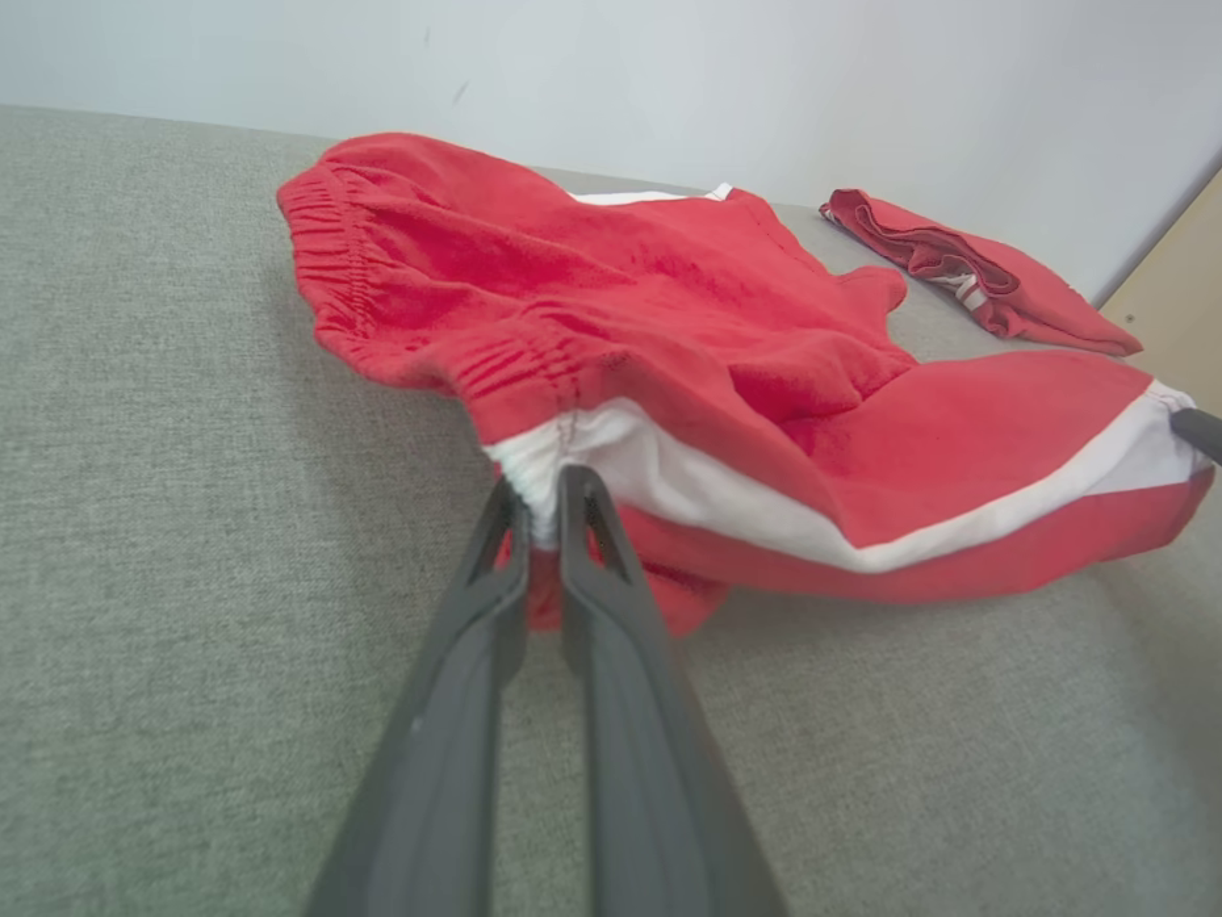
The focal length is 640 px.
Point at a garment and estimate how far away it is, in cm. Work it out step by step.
Position in the image: (866, 461)
Opposite edges: (287, 218), (1064, 572)
Apparent span = √((1064 − 287)² + (572 − 218)²) = 854 px
Actual span ≈ 27.7 cm
Distance = focal length × actual span ÷ apparent span = 640 × 27.7 ÷ 854 = 20.8 cm
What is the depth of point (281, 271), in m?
0.227
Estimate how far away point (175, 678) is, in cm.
12.9
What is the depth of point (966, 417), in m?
0.226
